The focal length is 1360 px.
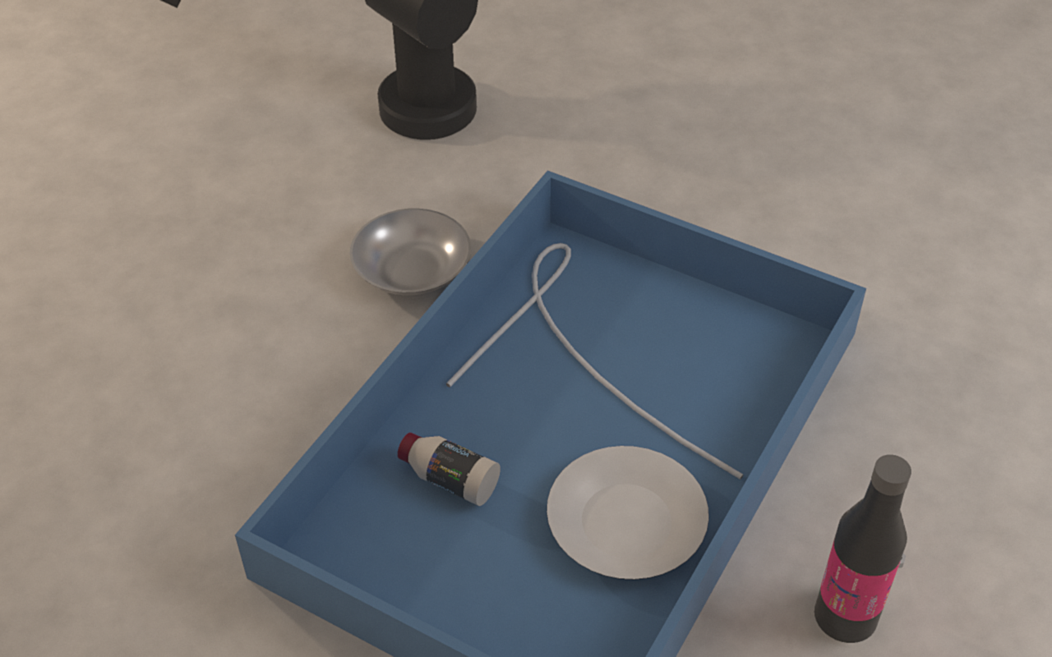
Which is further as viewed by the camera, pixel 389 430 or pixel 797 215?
pixel 797 215

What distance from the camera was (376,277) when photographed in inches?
62.89

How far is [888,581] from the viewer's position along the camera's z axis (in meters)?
1.212

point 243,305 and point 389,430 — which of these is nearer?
point 389,430

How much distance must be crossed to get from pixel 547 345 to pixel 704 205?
0.308 meters

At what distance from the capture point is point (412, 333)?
1448 mm

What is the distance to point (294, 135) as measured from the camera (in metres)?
1.791

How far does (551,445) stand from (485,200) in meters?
0.397

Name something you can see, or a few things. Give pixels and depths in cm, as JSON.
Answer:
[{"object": "bowl", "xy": [410, 251], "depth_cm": 163.5}]

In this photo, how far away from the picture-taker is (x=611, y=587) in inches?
51.86

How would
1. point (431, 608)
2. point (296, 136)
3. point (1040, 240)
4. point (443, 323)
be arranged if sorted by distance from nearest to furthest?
point (431, 608), point (443, 323), point (1040, 240), point (296, 136)

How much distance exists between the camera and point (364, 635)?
127.2 cm

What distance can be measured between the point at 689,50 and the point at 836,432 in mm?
692

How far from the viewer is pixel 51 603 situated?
1.311 metres

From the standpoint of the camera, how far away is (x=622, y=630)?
1.285 meters

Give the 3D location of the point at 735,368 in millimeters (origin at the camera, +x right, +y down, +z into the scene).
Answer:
(232, 44, 1508)

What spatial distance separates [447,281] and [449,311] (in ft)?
0.225

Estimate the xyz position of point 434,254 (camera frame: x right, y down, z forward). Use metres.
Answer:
(-0.110, -0.089, 1.632)
